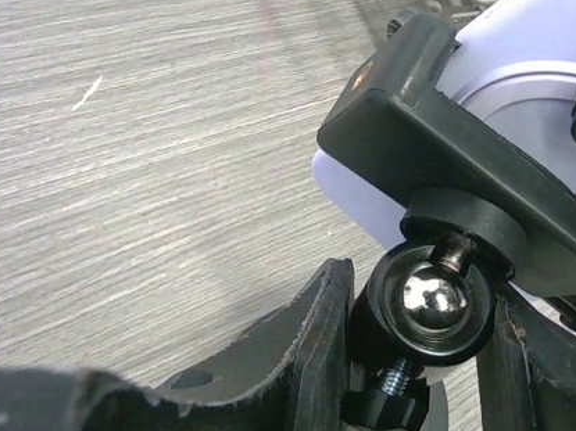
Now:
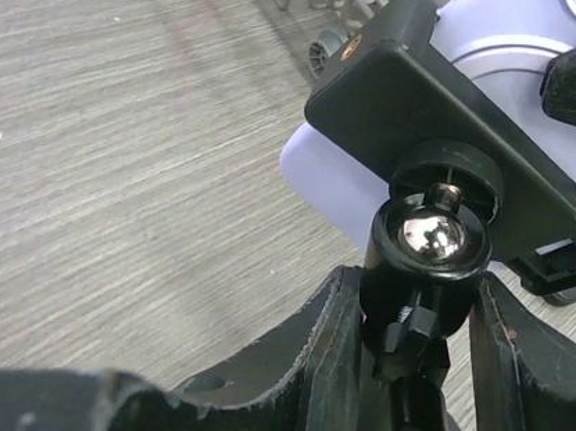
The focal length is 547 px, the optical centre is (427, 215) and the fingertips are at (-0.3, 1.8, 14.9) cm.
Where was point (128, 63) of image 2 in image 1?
[218, 24]
